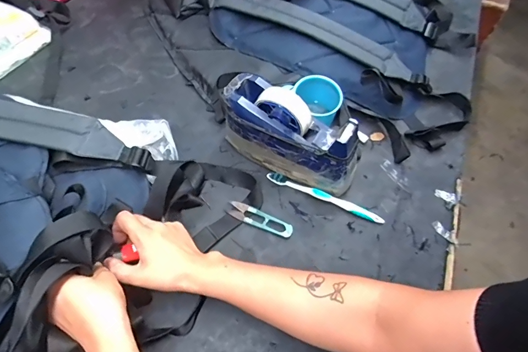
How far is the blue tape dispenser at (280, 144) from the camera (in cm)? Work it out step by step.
Edges: (221, 95), (359, 157)
True size across the line of sight ~ 22.4 cm
Apparent size = sqrt((359 - 221)**2 + (157 - 95)**2) = 151 px
Focal length ~ 350 px
Depth = focal length * true size / apparent size = 350 * 22.4 / 151 = 51.9 cm
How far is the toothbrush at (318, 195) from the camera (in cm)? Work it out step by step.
Edges: (266, 174), (385, 221)
True size across the line of sight ~ 18.9 cm
Apparent size = sqrt((385 - 266)**2 + (221 - 174)**2) = 128 px
Depth = focal length * true size / apparent size = 350 * 18.9 / 128 = 51.7 cm
